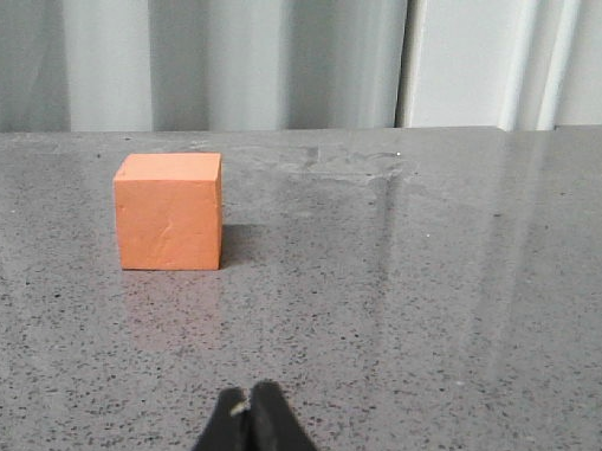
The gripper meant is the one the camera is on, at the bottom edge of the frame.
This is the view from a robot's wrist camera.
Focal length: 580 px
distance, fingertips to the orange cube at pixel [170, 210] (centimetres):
24.6
